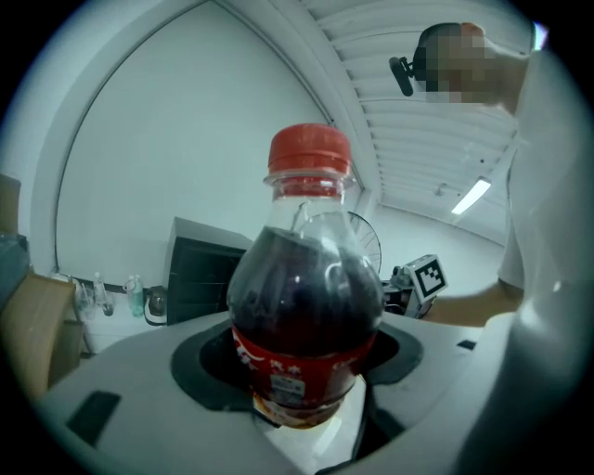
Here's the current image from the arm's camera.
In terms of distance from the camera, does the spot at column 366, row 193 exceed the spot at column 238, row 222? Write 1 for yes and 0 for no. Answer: 1
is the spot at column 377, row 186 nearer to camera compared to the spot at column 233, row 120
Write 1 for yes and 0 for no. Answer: 0
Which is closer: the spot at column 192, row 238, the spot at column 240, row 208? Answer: the spot at column 192, row 238
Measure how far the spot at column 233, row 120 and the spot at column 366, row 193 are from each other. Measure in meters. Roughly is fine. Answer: 2.94 m
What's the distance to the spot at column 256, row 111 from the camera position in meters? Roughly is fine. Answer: 0.84 m
